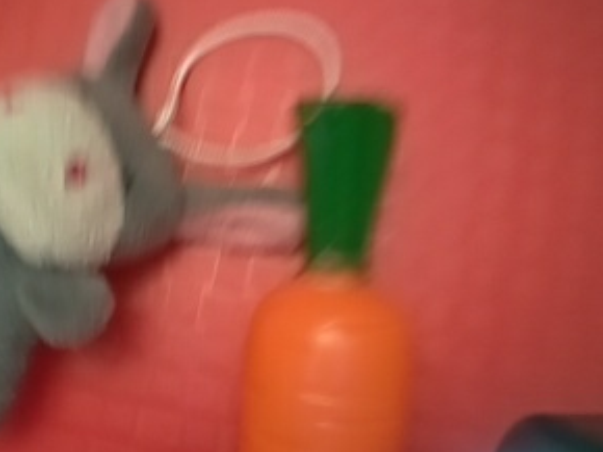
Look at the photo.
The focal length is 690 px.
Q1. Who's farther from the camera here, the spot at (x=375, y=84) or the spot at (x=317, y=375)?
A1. The spot at (x=375, y=84) lies farther out.

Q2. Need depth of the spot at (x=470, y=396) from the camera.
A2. Maybe 13.8 cm.

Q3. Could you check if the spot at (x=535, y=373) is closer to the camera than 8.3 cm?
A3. No.

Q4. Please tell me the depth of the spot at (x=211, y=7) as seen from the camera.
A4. Roughly 14.7 cm.

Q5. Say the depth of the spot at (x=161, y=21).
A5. Around 14.6 cm.

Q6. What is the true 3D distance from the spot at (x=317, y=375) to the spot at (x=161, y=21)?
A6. ~8.2 cm

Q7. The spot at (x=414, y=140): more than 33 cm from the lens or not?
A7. No.

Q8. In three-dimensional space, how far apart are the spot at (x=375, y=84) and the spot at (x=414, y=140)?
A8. Best guess: 1.4 cm.

